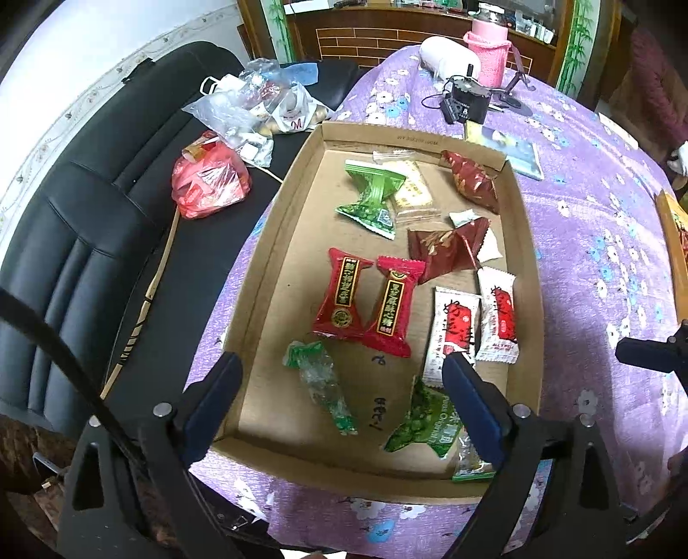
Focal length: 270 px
Question: 20 cm: is point (403, 490) farther than that from the camera? Return a boolean.
Answer: false

Question: Tell me the distance between the camera and the snacks @ (342, 299). Answer in centimetres. Not visible? Then just say "skip".
Answer: 17.8

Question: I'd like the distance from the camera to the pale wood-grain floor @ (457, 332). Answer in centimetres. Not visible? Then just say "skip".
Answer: skip

